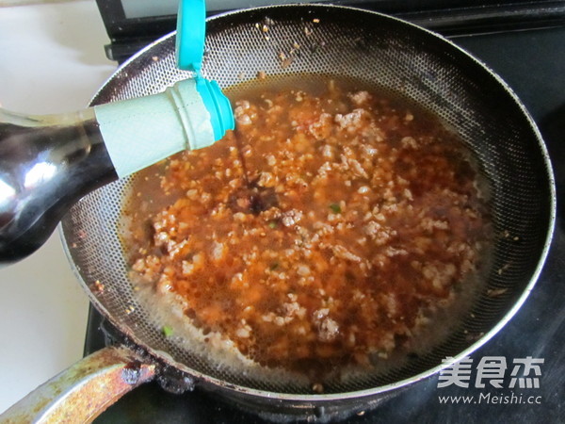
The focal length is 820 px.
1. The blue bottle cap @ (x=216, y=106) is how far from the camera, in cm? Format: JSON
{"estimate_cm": 41.0}
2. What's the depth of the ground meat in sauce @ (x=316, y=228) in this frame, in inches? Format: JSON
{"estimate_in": 20.8}
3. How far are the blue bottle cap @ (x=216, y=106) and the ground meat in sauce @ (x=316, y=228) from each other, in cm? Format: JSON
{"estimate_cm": 14.5}
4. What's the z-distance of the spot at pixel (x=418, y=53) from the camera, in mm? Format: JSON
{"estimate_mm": 584}
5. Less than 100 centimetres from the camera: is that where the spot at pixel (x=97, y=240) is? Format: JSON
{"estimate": true}
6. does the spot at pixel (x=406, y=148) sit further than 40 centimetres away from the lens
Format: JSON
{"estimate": true}
